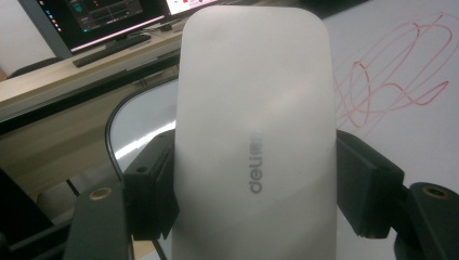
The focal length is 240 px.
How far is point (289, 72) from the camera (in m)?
0.090
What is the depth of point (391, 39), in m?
0.212
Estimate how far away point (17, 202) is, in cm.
92.7
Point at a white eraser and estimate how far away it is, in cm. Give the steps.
Position in the image: (256, 183)
Opposite edges: (176, 133), (335, 133)
Span in pixels = 335 - 176 = 159 px
Actual span: about 5.9 cm
Distance from the camera = focal length * actual span / span in pixels = 240 * 5.9 / 159 = 8.9 cm
